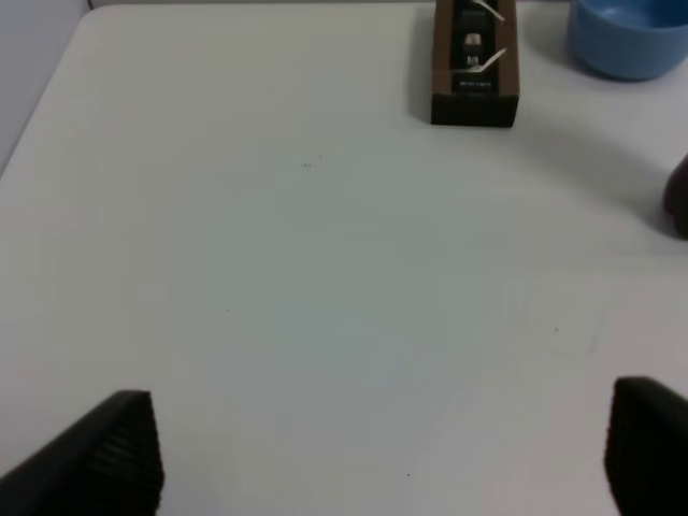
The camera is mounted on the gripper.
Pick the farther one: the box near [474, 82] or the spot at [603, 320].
box near [474, 82]
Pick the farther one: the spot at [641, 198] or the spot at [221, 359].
spot at [641, 198]
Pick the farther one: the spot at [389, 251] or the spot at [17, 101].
spot at [17, 101]
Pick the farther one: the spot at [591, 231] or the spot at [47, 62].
spot at [47, 62]
